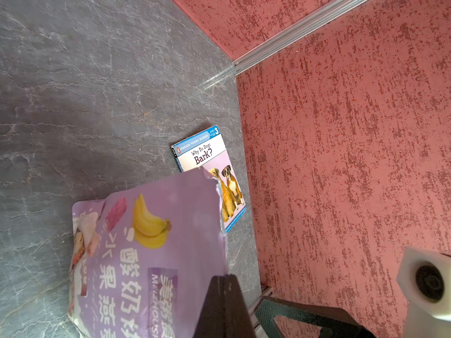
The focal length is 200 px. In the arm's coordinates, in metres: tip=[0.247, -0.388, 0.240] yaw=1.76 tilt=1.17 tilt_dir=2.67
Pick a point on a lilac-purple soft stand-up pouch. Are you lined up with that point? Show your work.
Lilac-purple soft stand-up pouch: pixel (149, 250)
Going straight down, the gripper lands at: (89, 269)
Gap right in the image ≈ -0.008 m (measured parallel to the ground, though from here the point appears right of the landing spot)
Gap up in the image ≈ 0.015 m
Image right, in the arm's axes = (cos(yaw), sin(yaw)) = (cos(1.76), sin(1.76)) = (-0.188, 0.982)
Image up, in the arm's axes = (-sin(yaw), cos(yaw)) = (-0.982, -0.188)
Move = gap right × image right + gap up × image up = -0.008 × (-0.188, 0.982) + 0.015 × (-0.982, -0.188) = (-0.013, -0.011) m
Goal = tip + move = (0.247, -0.388) + (-0.013, -0.011) = (0.234, -0.399) m
Distance to move = √((-0.013)² + (-0.011)²) = 0.017 m
Lined up (within 0.02 m)? 0.017 < 0.02, so yes
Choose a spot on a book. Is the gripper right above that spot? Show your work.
Book: pixel (201, 151)
Going straight down, the gripper lands at: (89, 269)
Gap right in the image ≈ 0.211 m
Gap up in the image ≈ 0.209 m
Image right, in the arm's axes = (cos(yaw), sin(yaw)) = (cos(1.76), sin(1.76)) = (-0.188, 0.982)
Image up, in the arm's axes = (-sin(yaw), cos(yaw)) = (-0.982, -0.188)
Move = gap right × image right + gap up × image up = 0.211 × (-0.188, 0.982) + 0.209 × (-0.982, -0.188) = (-0.245, 0.168) m
Goal = tip + move = (0.247, -0.388) + (-0.245, 0.168) = (0.002, -0.220) m
Distance to move = √((-0.245)² + 0.168²) = 0.297 m
Lined up (within 0.02 m)? 0.297 ≥ 0.02, so no
